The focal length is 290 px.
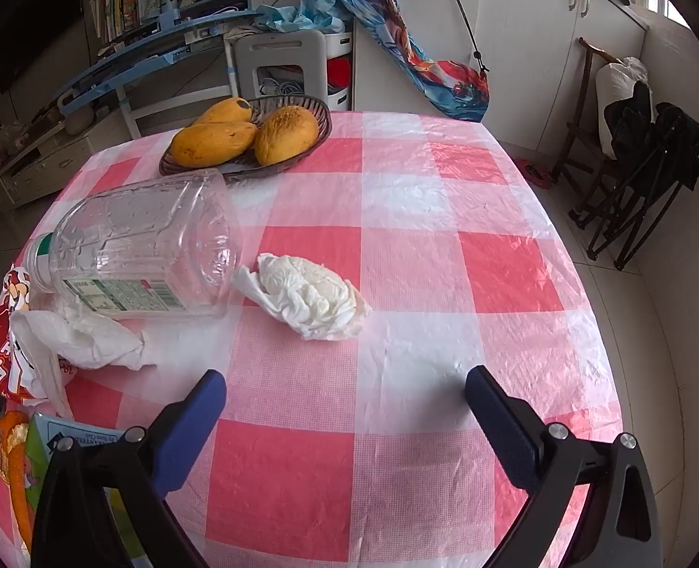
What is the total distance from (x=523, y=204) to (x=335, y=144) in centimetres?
15.0

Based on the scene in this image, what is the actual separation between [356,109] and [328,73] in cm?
19.1

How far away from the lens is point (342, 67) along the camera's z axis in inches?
30.39

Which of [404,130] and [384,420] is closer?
[384,420]

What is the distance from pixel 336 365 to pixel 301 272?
1.61 inches

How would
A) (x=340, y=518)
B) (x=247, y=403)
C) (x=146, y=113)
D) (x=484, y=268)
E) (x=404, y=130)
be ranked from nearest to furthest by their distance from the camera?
(x=340, y=518) → (x=247, y=403) → (x=484, y=268) → (x=404, y=130) → (x=146, y=113)

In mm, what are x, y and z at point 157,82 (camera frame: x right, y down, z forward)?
(-879, -943, 878)

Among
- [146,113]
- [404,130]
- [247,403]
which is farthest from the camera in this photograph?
[146,113]

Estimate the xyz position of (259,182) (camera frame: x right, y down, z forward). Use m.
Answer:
(-0.061, -0.069, 0.184)

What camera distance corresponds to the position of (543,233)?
0.520 ft

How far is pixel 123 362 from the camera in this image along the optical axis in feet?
0.303

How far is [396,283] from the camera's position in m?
0.137

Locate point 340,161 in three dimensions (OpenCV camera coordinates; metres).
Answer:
(-0.006, -0.089, 0.198)

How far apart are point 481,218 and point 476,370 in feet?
0.340

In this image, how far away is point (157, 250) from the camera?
0.089 m

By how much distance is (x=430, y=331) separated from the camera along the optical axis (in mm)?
121

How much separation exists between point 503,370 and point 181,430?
12.4cm

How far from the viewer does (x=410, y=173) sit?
189mm

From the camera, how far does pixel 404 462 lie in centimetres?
9.0

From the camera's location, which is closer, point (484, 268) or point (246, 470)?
point (246, 470)

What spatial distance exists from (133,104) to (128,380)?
1.533 m

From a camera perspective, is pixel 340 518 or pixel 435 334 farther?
pixel 435 334

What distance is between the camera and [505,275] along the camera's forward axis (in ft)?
0.455
